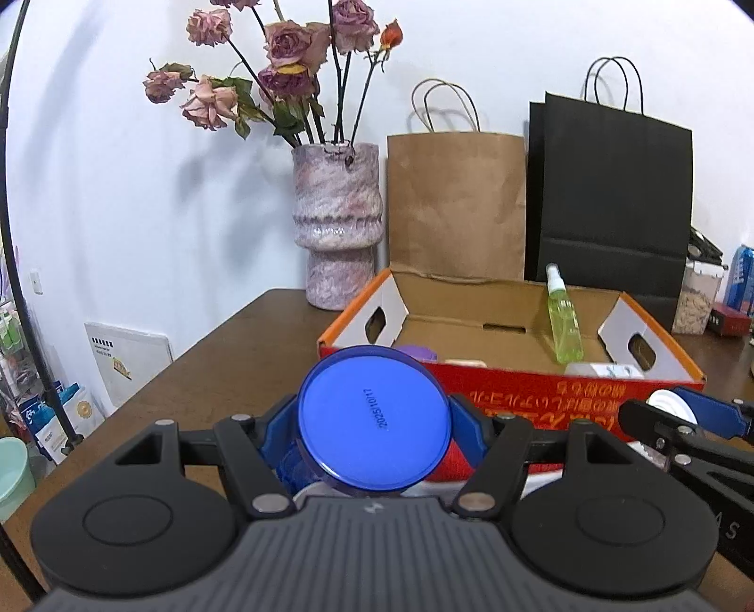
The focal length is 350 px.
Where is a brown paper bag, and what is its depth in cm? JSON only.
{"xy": [456, 188], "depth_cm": 46.6}
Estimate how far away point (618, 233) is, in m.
0.390
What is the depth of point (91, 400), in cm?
99.4
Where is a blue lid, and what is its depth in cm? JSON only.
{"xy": [372, 413], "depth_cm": 13.5}
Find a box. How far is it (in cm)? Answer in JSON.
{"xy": [493, 321], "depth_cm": 45.6}
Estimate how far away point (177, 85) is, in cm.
39.2
